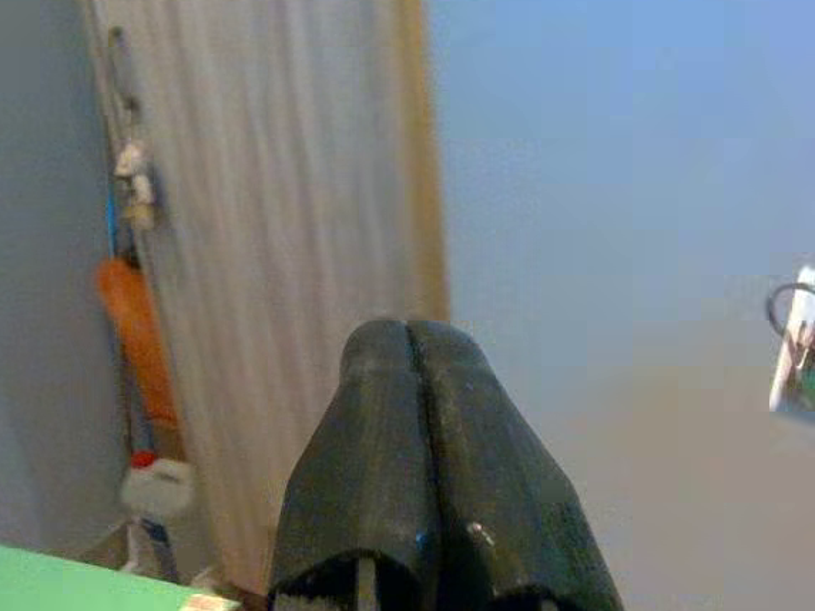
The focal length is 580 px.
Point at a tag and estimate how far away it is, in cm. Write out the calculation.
Location: (794, 345)
Edge pixels: (789, 282), (789, 416)
Apparent size = 416 − 282 = 134 px
Actual size ≈ 8.6 cm
Distance = focal length × actual size ÷ apparent size = 580 × 8.6 ÷ 134 = 37.2 cm
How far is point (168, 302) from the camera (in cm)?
85.8
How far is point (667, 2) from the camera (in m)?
0.338
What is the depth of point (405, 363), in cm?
7.8
